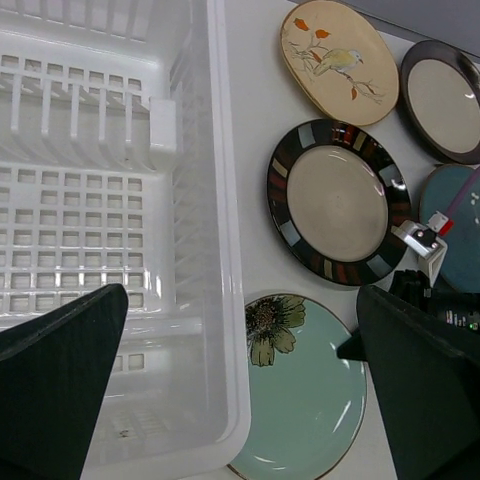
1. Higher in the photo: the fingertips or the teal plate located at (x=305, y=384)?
the fingertips
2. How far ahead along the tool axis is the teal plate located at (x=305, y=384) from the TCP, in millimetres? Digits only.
78
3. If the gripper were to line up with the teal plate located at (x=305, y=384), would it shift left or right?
right
